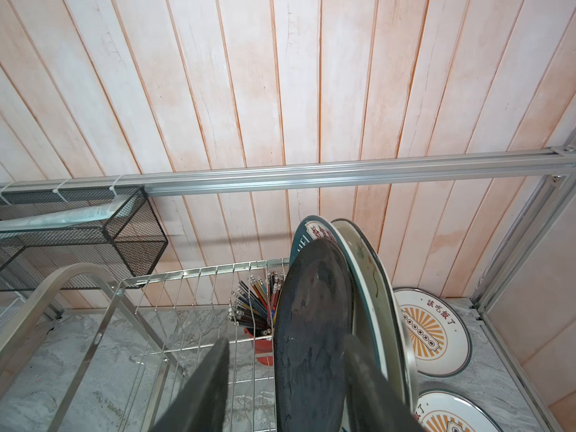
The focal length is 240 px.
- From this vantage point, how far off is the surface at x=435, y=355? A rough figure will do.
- 54 cm.
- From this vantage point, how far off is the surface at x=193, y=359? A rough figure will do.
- 57 cm.
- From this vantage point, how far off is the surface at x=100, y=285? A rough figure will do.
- 30 cm.
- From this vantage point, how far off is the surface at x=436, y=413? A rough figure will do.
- 46 cm.
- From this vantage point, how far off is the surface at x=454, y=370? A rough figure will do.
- 50 cm.
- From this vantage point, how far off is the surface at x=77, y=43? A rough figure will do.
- 35 cm.
